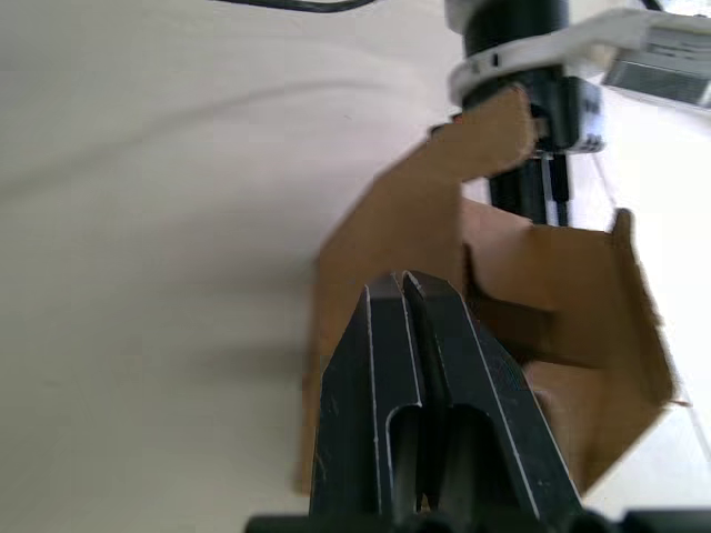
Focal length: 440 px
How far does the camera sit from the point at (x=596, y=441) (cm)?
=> 10.9
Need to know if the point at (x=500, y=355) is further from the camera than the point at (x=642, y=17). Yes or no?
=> No
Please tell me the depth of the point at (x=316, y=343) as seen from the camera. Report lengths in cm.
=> 17.5
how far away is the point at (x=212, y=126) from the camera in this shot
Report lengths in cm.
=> 19.7
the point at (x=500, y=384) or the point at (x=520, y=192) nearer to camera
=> point at (x=500, y=384)
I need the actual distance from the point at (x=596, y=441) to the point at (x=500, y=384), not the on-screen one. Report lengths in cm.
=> 6.6
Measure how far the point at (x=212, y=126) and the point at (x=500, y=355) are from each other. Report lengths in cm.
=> 17.4
